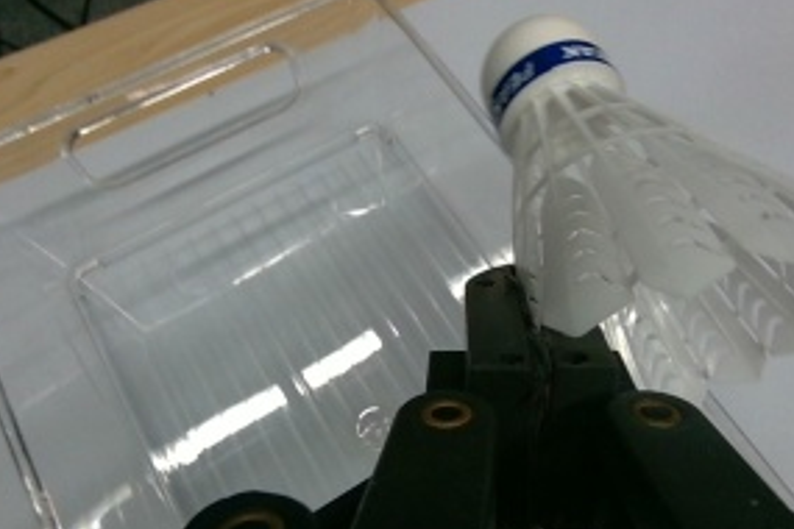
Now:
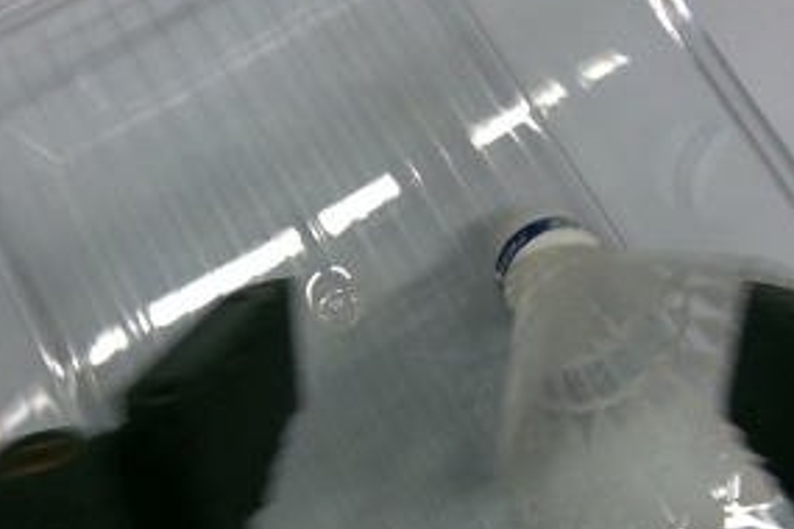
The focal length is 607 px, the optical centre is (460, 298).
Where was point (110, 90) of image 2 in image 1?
[210, 281]
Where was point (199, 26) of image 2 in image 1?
[271, 236]
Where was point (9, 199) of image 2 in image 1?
[138, 359]
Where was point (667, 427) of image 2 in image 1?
hidden
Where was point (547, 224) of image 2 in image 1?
hidden
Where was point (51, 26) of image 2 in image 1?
[170, 241]
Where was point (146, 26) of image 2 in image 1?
[235, 237]
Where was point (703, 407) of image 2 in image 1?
hidden
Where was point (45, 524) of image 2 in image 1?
on the gripper
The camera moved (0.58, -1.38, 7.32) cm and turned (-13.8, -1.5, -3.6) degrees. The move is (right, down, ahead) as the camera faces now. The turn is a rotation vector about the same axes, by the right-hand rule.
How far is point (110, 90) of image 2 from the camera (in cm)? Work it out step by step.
In image 1: (210, 281)
Lens distortion: small
With the camera's turn undone = (210, 281) rotated by (13.8, 1.5, 3.6) degrees = (225, 116)
Disparity in x = 225 - 110 = 115 px
Pixels from centre = 225 - 460 = -235 px
Depth = (focal length * move right - pixels from centre * move ahead) / disparity = (607 * 0.58 - (-235) * 7.32) / 115 = (352.06 - (-1720.2)) / 115 = 2072.26 / 115 = 18.0 cm
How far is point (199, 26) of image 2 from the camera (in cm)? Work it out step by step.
In image 1: (271, 236)
Lens distortion: small
With the camera's turn undone = (271, 236) rotated by (13.8, 1.5, 3.6) degrees = (287, 70)
Disparity in x = 287 - 199 = 88 px
Pixels from centre = 287 - 460 = -173 px
Depth = (focal length * move right - pixels from centre * move ahead) / disparity = (607 * 0.58 - (-173) * 7.32) / 88 = (352.06 - (-1266.36)) / 88 = 1618.42 / 88 = 18.4 cm
